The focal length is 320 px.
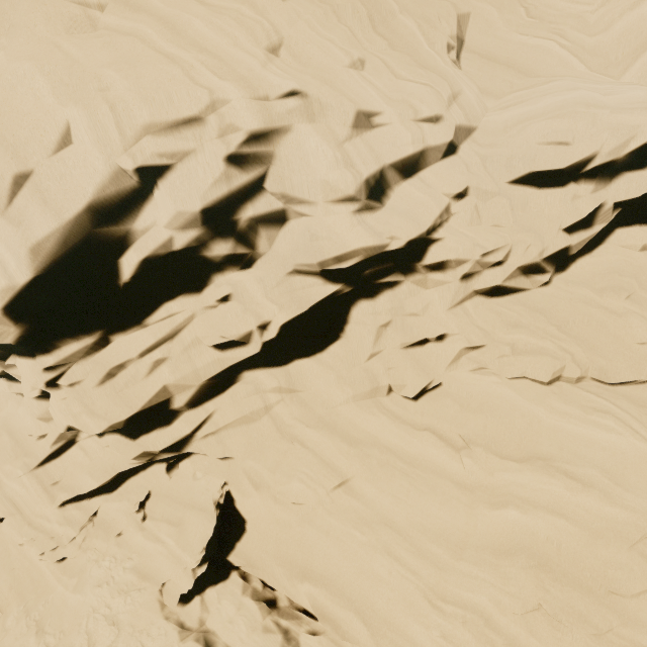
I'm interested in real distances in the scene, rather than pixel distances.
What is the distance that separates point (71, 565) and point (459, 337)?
16581 mm

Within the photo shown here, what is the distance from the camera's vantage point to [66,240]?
25.3ft

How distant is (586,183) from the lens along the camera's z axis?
31.6 ft

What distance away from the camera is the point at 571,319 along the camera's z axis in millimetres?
10500

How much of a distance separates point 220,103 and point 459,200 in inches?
284

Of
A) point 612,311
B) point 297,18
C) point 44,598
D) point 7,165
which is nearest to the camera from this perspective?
point 7,165

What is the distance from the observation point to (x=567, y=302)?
35.1 ft

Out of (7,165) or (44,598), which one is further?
(44,598)

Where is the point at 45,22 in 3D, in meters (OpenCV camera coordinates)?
(-6.49, -7.04, 7.57)

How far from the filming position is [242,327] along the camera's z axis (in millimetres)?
9711

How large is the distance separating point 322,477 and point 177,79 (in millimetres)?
11559

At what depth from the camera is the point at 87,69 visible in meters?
7.13

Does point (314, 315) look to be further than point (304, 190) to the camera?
Yes

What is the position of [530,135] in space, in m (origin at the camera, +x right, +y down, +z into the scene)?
(6.04, -5.48, 9.45)

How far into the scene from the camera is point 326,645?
32.6 ft

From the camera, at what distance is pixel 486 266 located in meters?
10.3

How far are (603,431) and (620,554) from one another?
10.1ft

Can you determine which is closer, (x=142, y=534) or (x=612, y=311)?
(x=612, y=311)

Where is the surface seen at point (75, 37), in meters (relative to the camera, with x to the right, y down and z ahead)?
(-5.86, -6.74, 7.64)

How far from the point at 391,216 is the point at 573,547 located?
393 inches

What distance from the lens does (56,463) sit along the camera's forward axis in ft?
41.8

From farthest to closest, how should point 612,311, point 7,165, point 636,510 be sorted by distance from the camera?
point 612,311, point 636,510, point 7,165

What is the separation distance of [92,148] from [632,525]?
16031mm
